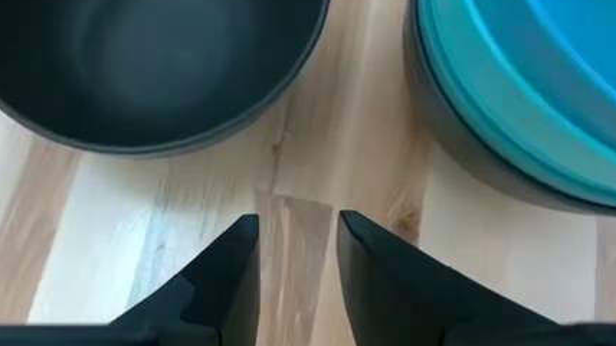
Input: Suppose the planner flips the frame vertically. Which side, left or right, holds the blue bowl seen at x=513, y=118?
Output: right
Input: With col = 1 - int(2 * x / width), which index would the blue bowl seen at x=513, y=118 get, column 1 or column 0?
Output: column 0
